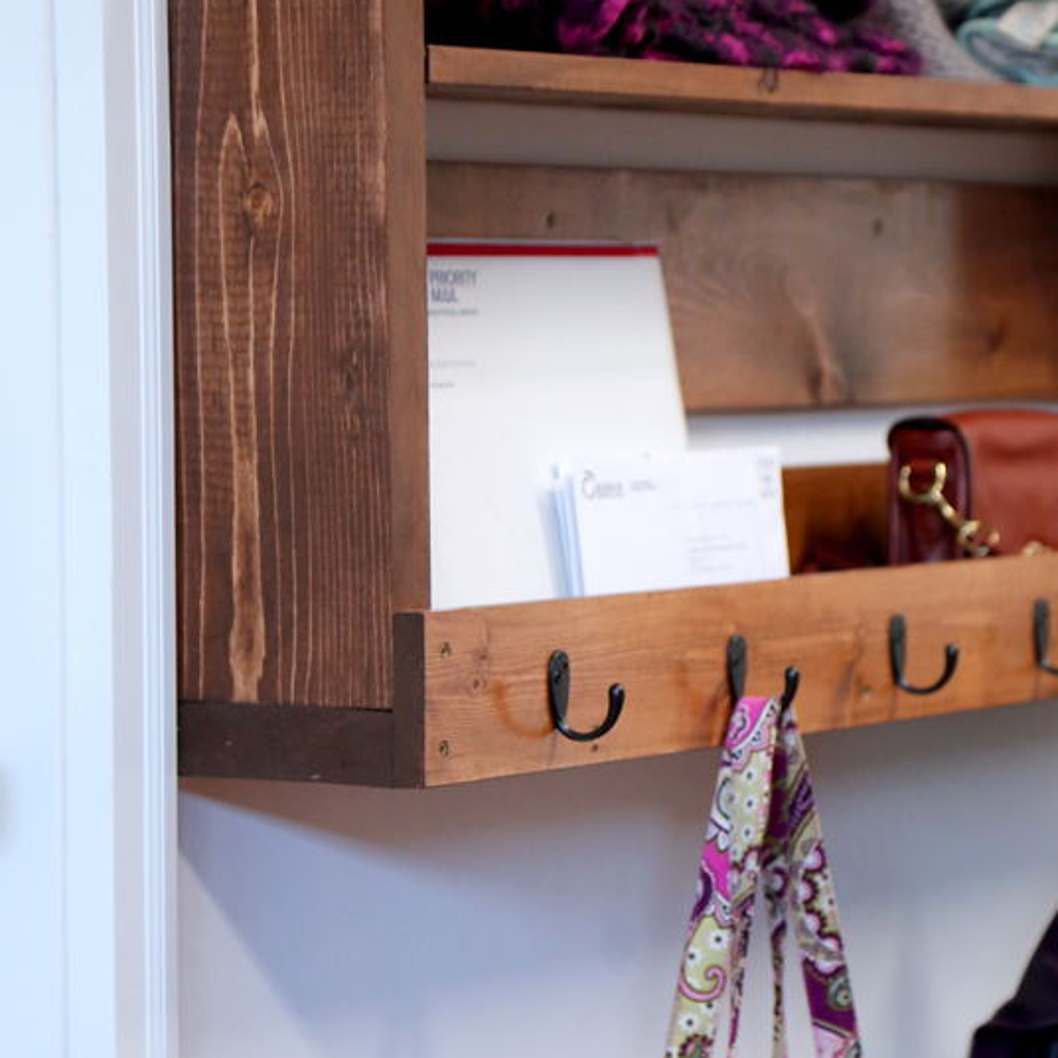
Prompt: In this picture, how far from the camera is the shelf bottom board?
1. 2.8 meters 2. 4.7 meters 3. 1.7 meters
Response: 3

